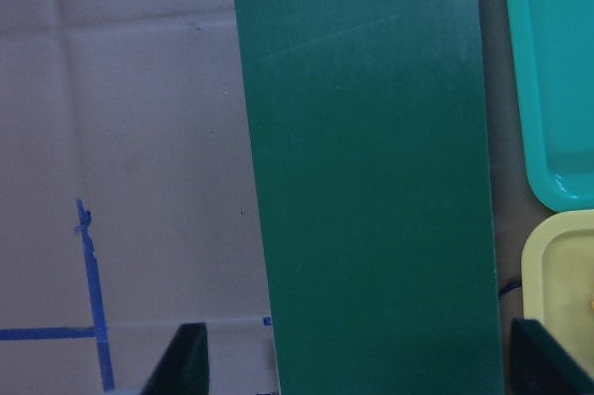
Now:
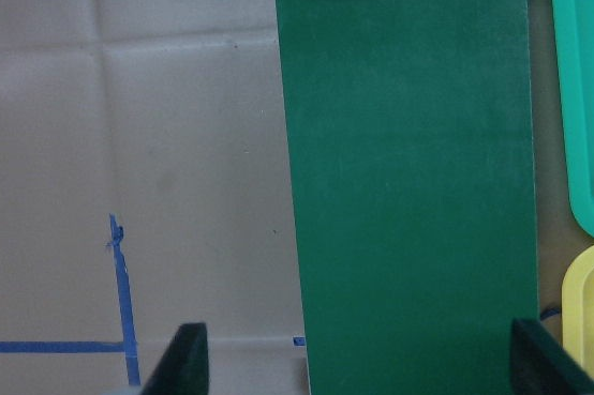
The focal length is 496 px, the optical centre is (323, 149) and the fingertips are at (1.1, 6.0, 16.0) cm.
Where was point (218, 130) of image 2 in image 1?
[182, 112]
